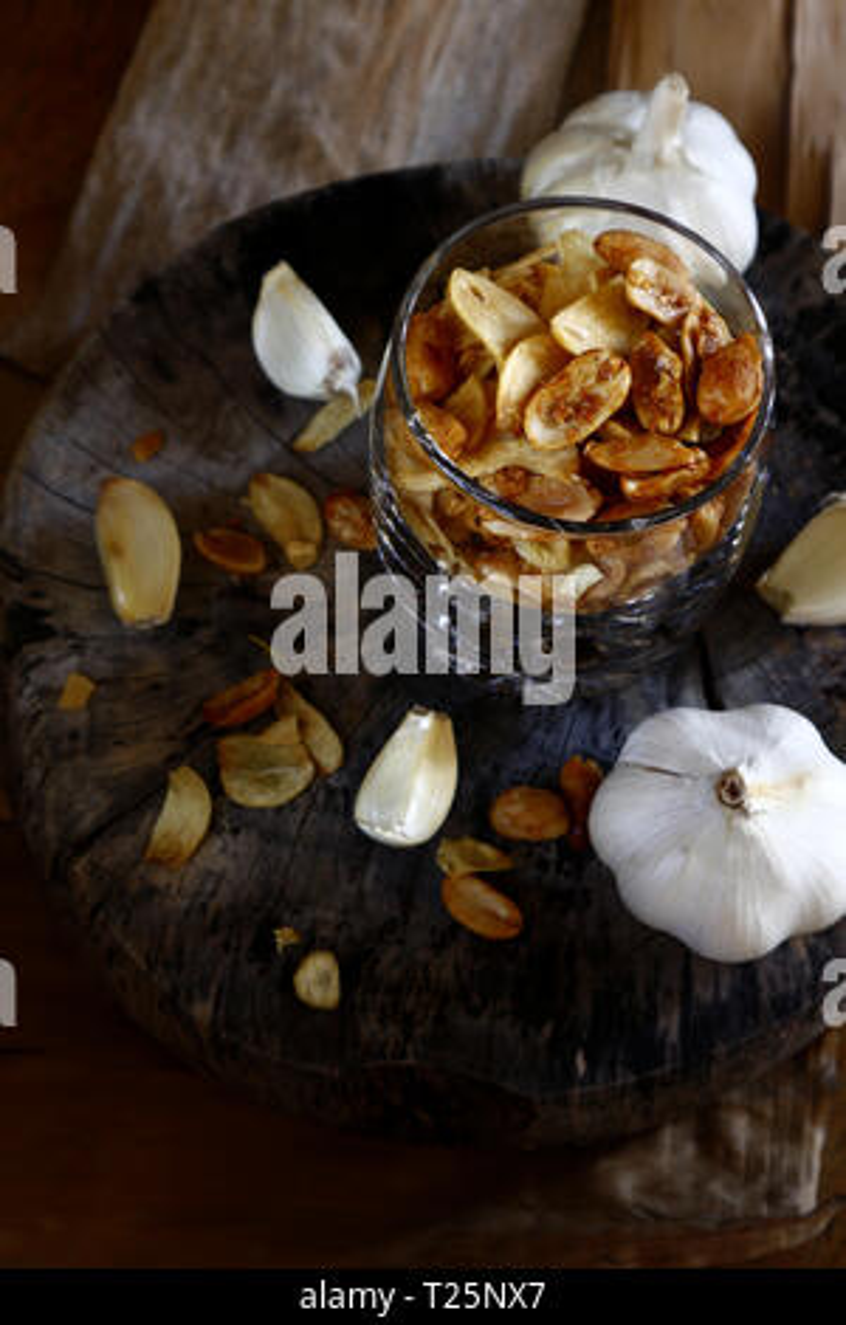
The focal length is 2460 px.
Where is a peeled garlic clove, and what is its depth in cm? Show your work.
Position in the image: (139, 551)
Endpoints: (125, 480), (150, 624)
Span in pixels = √((150 − 125)² + (624 − 480)²) = 146 px
Real span ≈ 3.1 cm
Depth = focal length × real span / span in pixels = 2460 × 3.1 / 146 = 52.2 cm
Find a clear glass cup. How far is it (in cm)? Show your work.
Position in the image: (630, 548)
Endpoints: (477, 221), (647, 666)
Span in pixels = √((647 − 477)² + (666 − 221)²) = 476 px
Real span ≈ 9.2 cm
Depth = focal length × real span / span in pixels = 2460 × 9.2 / 476 = 47.5 cm
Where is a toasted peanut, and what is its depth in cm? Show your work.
Position in the image: (644, 455)
Endpoints: (585, 452), (706, 458)
Span in pixels = √((706 − 585)² + (458 − 452)²) = 121 px
Real span ≈ 2.2 cm
Depth = focal length × real span / span in pixels = 2460 × 2.2 / 121 = 44.7 cm
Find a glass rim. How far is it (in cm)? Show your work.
Position in the image: (514, 506)
Endpoints: (399, 311), (765, 435)
Span in pixels = √((765 − 399)² + (435 − 311)²) = 386 px
Real span ≈ 7.0 cm
Depth = focal length × real span / span in pixels = 2460 × 7.0 / 386 = 44.6 cm
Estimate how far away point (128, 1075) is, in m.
0.54
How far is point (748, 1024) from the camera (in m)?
0.48
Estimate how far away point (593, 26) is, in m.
0.64
